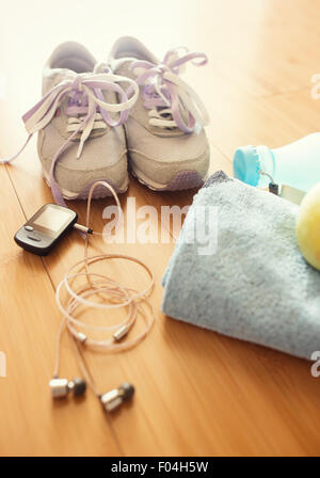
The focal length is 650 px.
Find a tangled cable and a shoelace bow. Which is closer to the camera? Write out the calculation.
Tangled cable: pixel (110, 303), depth ≈ 59.3 cm
Shoelace bow: pixel (171, 92), depth ≈ 70.4 cm
Compare the depths: 59.3 < 70.4
Closer: tangled cable
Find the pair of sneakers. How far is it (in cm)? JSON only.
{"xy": [120, 121], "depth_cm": 69.6}
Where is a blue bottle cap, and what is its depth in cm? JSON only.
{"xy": [246, 164], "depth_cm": 67.8}
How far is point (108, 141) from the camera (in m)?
0.69
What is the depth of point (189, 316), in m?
0.56
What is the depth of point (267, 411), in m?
0.54
